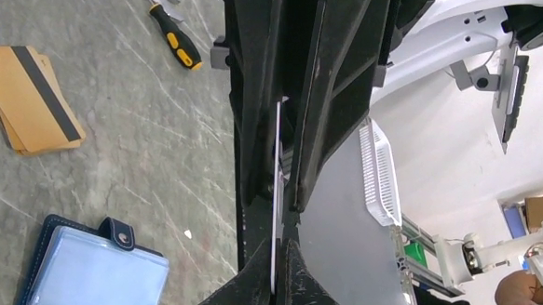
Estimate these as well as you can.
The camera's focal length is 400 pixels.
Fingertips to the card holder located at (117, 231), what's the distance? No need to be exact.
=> 22 cm
